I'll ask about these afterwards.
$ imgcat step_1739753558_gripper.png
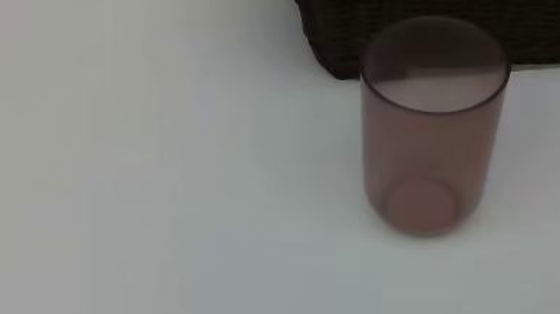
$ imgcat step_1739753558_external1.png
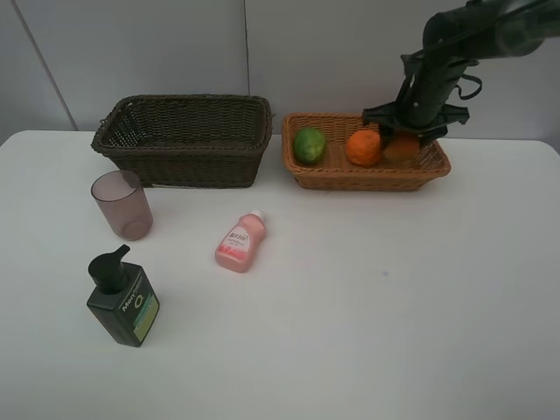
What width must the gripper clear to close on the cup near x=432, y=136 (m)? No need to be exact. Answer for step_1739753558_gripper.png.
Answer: 0.06 m
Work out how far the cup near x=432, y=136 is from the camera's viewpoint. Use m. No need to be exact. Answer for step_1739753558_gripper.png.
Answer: 0.38 m
